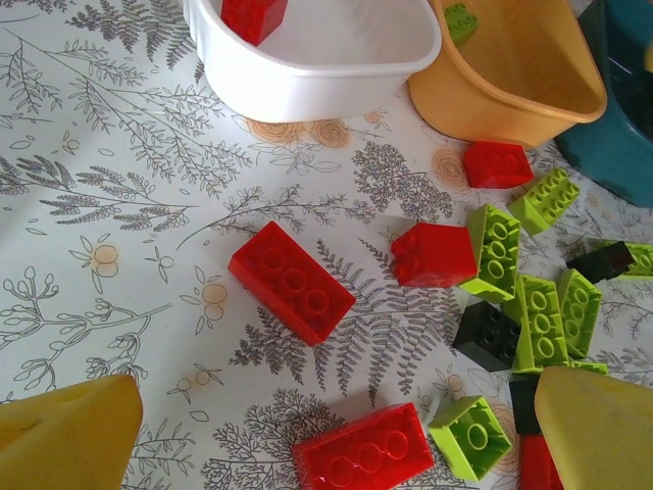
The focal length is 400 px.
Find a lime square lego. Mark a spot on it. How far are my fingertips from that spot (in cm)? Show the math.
Where the fingertips would meet: at (337, 391), depth ~ 9.4 cm
Lime square lego: at (470, 438), depth ~ 22.0 cm
Ahead = object depth - fingertip depth = 22.0 - 9.4 = 12.6 cm
Right of the fingertips ~ 7.7 cm
Down from the fingertips ~ 7.3 cm
Distance = sqrt(ahead**2 + right**2 + down**2) = sqrt(12.6**2 + 7.7**2 + 7.3**2) = 16.5 cm
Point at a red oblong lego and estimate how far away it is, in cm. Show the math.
Pixel: (296, 288)
Edge pixels: (246, 242), (335, 325)
Span in pixels = sqrt((335 - 246)**2 + (325 - 242)**2) = 122 px
True span ~ 6.3 cm
Distance = focal length * true span / span in pixels = 400 * 6.3 / 122 = 20.7 cm
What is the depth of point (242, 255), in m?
0.204
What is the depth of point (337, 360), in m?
0.225
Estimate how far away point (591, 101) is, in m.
0.325
